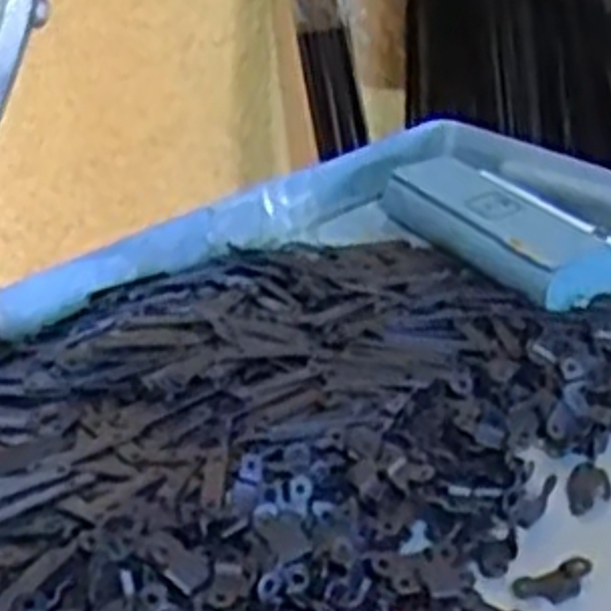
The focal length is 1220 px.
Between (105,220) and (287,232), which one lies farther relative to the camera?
(105,220)

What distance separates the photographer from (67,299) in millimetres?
638

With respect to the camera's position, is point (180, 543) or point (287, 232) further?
point (287, 232)

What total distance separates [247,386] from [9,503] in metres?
0.125

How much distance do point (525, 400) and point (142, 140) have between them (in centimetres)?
106.5

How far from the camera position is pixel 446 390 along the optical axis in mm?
573

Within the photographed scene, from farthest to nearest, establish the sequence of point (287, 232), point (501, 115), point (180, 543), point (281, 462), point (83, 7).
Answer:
point (501, 115), point (83, 7), point (287, 232), point (281, 462), point (180, 543)

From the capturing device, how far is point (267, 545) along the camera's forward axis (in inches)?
18.55

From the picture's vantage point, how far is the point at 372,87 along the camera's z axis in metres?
1.971

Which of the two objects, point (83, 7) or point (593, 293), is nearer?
point (593, 293)

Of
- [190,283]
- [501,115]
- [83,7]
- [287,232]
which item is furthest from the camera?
[501,115]

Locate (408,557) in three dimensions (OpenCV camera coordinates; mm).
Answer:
(40, 97, 482)

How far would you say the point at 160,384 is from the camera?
56.7 centimetres

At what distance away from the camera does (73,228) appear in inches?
61.10

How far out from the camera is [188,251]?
68.9 cm

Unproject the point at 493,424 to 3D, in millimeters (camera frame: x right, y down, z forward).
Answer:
(83, 53, 545)

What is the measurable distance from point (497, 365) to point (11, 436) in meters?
0.229

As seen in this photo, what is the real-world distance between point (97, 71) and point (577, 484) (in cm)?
107.5

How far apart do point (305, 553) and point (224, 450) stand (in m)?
0.077

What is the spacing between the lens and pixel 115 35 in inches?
57.69

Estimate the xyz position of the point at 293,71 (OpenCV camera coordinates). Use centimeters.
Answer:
(-1.7, -31.6, 163.6)

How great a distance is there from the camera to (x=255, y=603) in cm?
44.5

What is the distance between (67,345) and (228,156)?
1.109 meters
